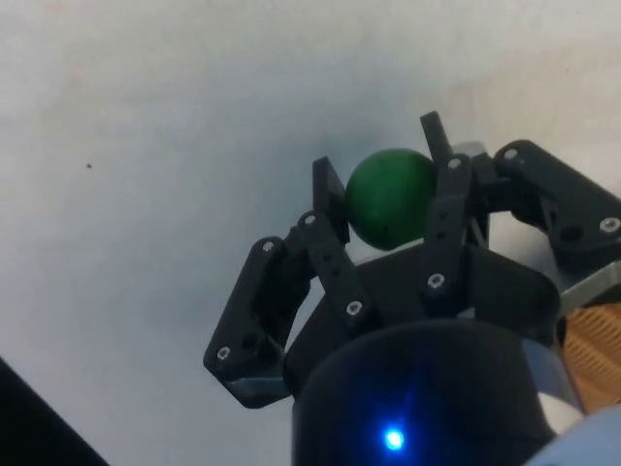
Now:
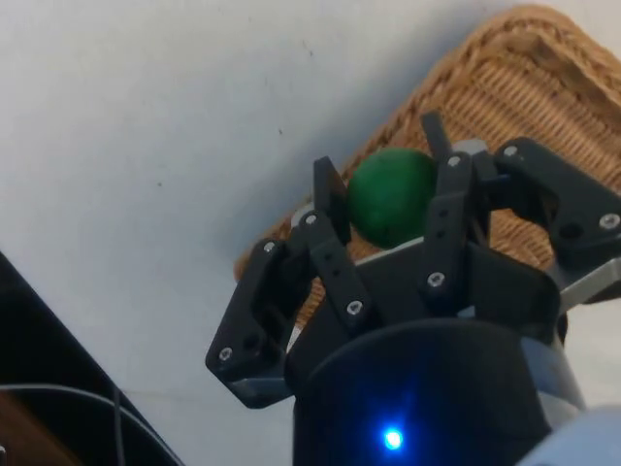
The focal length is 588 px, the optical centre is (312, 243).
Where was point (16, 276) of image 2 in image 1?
[70, 434]
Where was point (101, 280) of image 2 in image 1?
[160, 440]
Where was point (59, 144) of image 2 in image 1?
[127, 326]
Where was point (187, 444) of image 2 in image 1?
out of view
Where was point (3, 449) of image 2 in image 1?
out of view
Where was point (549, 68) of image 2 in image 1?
out of view
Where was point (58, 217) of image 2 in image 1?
[119, 388]
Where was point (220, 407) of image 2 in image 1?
out of view
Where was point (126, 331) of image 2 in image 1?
out of view
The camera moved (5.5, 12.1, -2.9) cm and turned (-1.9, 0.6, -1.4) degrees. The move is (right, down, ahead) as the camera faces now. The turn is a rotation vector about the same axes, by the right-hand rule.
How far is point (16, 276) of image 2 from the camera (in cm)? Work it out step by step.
In image 1: (70, 434)
Lens distortion: small
Without the rotation = (70, 434) rotated by (1.9, -0.6, 1.4) degrees = (61, 407)
Disparity in y = 407 − 276 = 131 px
Pixels from centre = 407 − 243 = 164 px
Depth = (focal length × move down − pixels from centre × move ahead) / disparity = (588 × 12.1 − 164 × (-2.9)) / 131 = (7114.8 − (-475.6)) / 131 = 7590.4 / 131 = 57.9 cm
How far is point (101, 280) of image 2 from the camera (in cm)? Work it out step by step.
In image 1: (160, 440)
Lens distortion: small
Without the rotation = (160, 440) rotated by (1.9, -0.6, 1.4) degrees = (151, 415)
Disparity in y = 415 − 280 = 135 px
Pixels from centre = 415 − 243 = 172 px
Depth = (focal length × move down − pixels from centre × move ahead) / disparity = (588 × 12.1 − 172 × (-2.9)) / 135 = (7114.8 − (-498.8)) / 135 = 7613.6 / 135 = 56.4 cm
